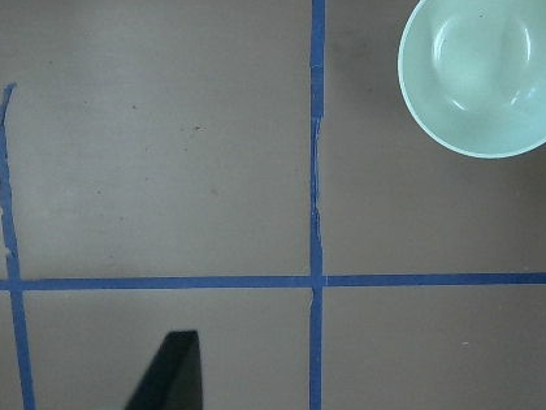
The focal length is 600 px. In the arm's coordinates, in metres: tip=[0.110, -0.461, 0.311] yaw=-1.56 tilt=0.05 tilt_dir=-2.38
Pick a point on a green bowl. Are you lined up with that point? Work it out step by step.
Green bowl: at (495, 47)
Where the gripper would land: (339, 137)
Offset right in the picture ≈ 0.121 m
Offset up in the picture ≈ 0.069 m
Picture right, in the arm's axes = (cos(yaw), sin(yaw)) = (cos(-1.56), sin(-1.56)) = (0.011, -1.000)
Picture up, in the arm's axes = (-sin(yaw), cos(yaw)) = (1.000, 0.011)
Move = offset right × picture right + offset up × picture up = 0.121 × (0.011, -1.000) + 0.069 × (1.000, 0.011) = (0.070, -0.120) m
Target = tip + move = (0.110, -0.461) + (0.070, -0.120) = (0.180, -0.581) m
Distance to move = √(0.070² + (-0.120)²) = 0.139 m
Lined up (within 0.02 m)? 0.139 ≥ 0.02, so no
